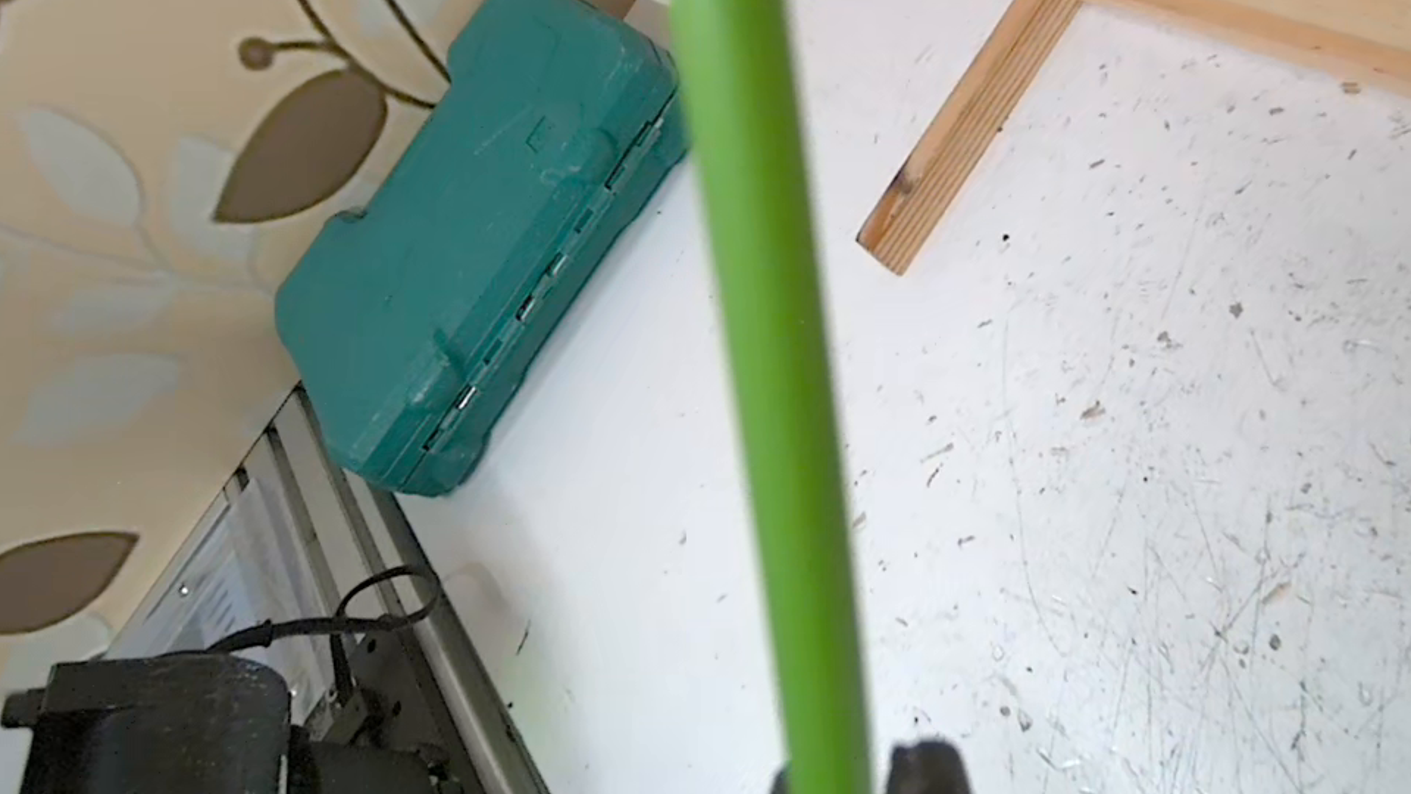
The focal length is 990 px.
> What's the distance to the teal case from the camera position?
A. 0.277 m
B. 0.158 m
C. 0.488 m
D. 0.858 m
C.
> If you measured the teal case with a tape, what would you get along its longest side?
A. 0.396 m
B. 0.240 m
B.
